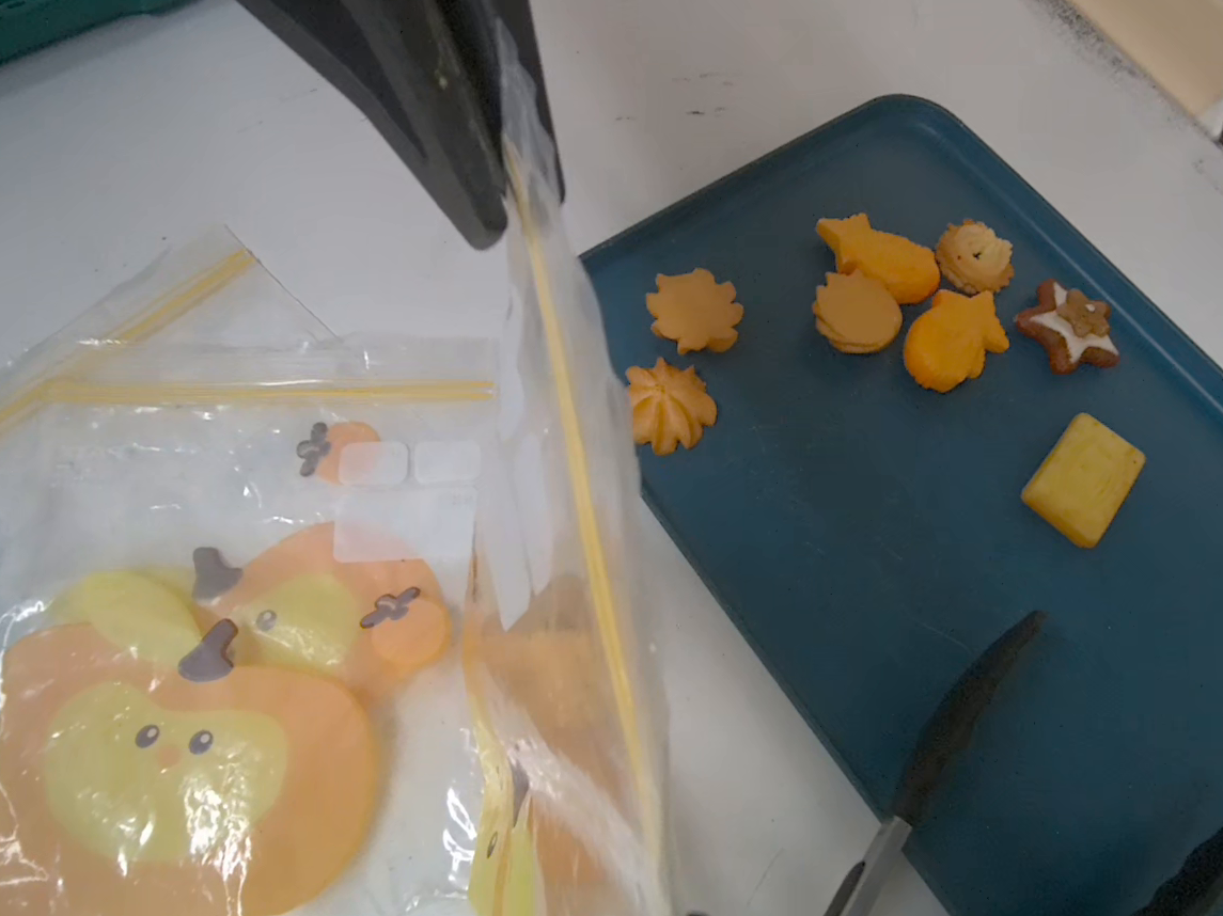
Q: Suppose the planner mirrors the frame horizontally. Which side, left or right, holds the yellow square?
A: left
Q: Which half of the photo should I crop off to remove the yellow square, right or left?
A: right
